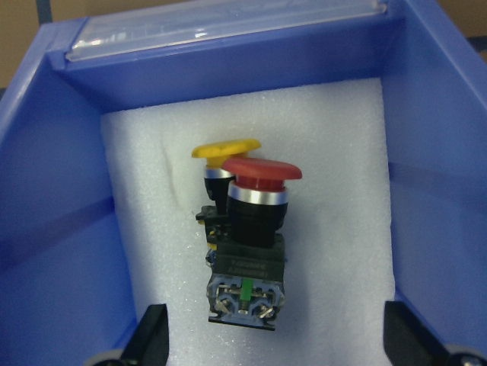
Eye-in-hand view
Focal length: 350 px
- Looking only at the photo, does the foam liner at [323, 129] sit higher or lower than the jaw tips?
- higher
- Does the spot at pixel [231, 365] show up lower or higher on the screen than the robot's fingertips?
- lower
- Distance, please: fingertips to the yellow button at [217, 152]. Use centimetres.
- 8.2 centimetres
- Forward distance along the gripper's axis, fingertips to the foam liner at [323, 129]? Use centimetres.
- 6.2 centimetres
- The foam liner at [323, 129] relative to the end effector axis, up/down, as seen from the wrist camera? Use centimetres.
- 8.4 centimetres up
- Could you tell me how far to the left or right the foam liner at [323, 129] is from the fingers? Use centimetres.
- 3.4 centimetres to the right
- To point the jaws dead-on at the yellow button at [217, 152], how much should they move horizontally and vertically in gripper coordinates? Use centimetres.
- 2.7 centimetres to the left, 7.1 centimetres up
